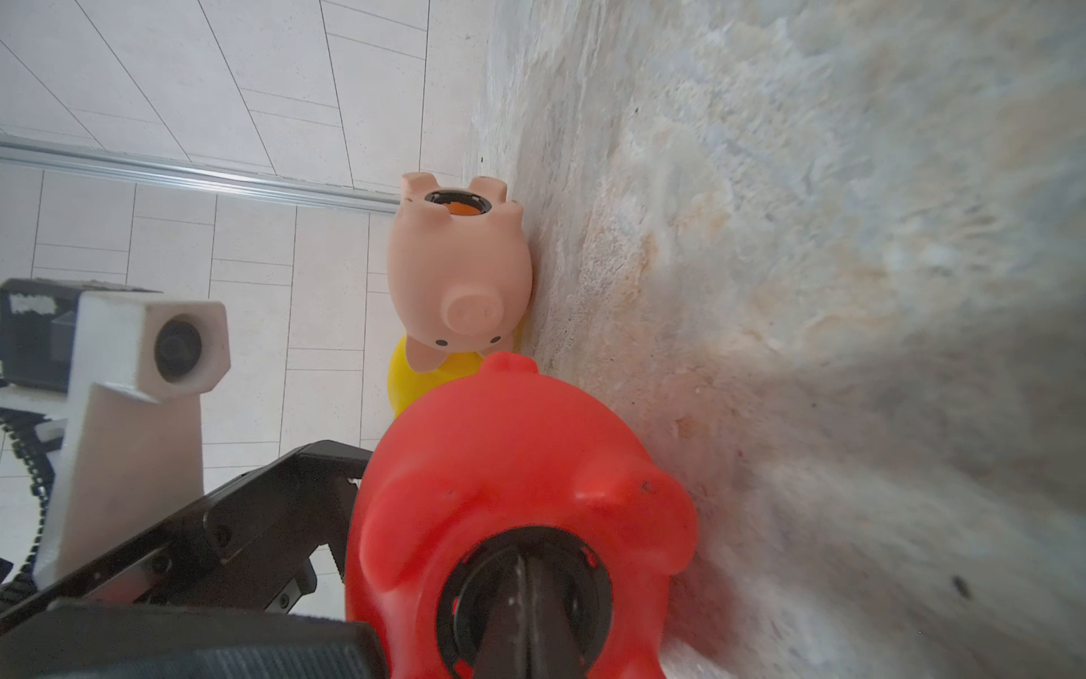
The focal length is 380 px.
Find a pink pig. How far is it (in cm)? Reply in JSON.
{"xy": [458, 246], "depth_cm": 23.2}
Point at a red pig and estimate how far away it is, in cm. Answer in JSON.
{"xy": [507, 451], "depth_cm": 8.7}
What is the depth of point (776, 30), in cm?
9.6
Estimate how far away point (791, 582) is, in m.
0.090
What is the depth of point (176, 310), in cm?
12.5
